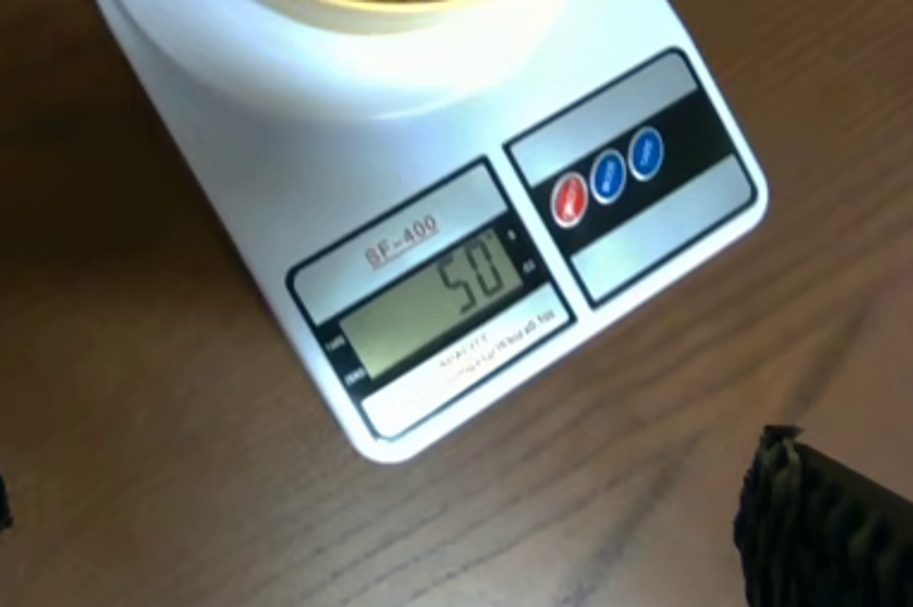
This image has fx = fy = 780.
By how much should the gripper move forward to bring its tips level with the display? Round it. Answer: 5 in
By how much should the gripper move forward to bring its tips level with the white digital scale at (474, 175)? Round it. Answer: 5 in
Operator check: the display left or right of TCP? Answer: right
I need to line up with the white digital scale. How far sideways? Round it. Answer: right: 1 in
